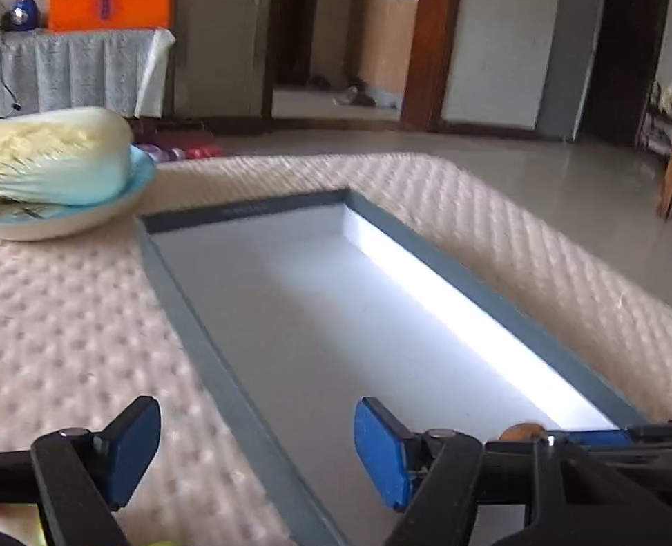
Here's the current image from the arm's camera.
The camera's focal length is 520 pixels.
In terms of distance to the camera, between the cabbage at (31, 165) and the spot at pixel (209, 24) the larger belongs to the spot at pixel (209, 24).
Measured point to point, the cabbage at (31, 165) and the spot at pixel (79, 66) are 134 centimeters apart.
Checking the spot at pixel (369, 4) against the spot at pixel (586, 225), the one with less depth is the spot at pixel (586, 225).
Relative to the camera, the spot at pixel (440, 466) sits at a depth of 9 centimeters.
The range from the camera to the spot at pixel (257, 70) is 212 centimeters.
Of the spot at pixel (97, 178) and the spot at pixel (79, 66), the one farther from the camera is the spot at pixel (79, 66).
